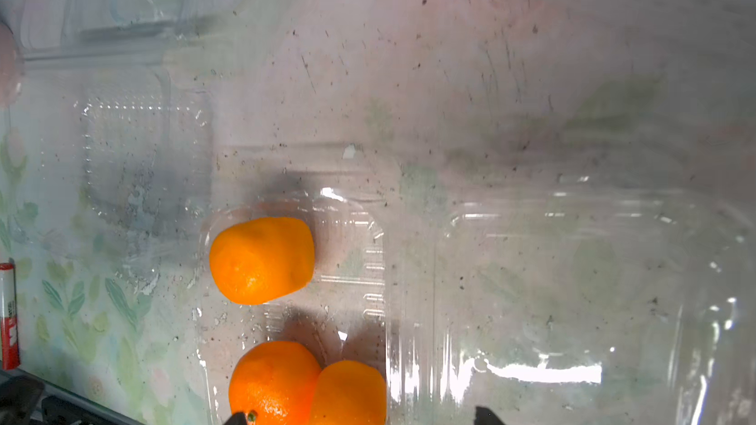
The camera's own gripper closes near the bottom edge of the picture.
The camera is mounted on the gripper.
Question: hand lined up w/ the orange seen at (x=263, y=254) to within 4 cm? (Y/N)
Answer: N.

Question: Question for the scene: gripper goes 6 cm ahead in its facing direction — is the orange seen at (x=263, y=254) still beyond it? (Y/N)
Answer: Y.

